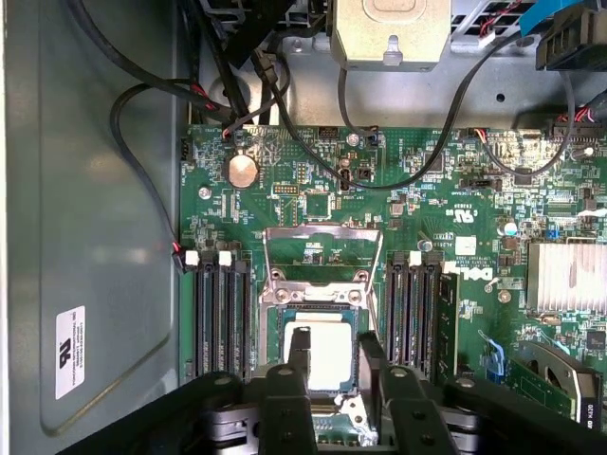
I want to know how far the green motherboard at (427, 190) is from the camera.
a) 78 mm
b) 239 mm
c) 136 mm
b)
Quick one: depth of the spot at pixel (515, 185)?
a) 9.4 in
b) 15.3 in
a)
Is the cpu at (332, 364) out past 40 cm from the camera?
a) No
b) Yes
a)
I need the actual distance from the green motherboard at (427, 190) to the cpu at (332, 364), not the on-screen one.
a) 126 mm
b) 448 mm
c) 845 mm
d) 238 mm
a)
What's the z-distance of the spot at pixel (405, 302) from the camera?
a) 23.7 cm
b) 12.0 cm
a)
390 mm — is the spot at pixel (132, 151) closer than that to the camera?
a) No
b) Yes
b)
